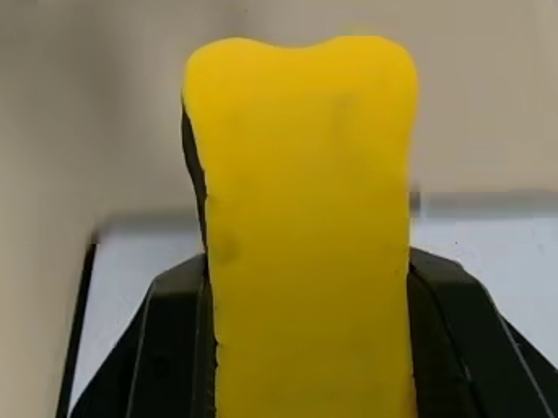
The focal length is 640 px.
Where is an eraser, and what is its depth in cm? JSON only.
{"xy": [305, 275], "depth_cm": 8.1}
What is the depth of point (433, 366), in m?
0.07
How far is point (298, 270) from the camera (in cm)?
8.1
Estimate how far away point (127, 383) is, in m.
0.07
